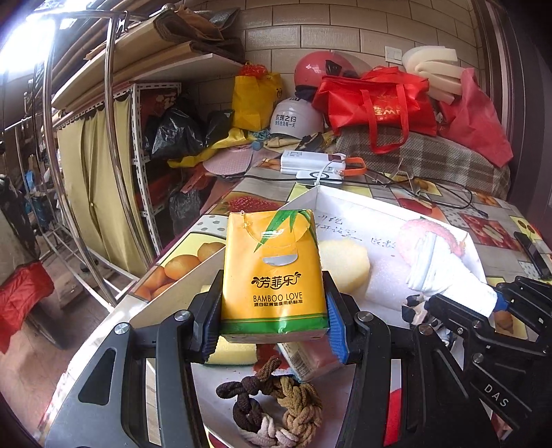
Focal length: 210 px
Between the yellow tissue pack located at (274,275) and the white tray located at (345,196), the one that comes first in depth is the yellow tissue pack.
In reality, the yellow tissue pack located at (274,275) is 4.8 cm wide.
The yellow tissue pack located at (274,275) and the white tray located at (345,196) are 22.5 cm apart.
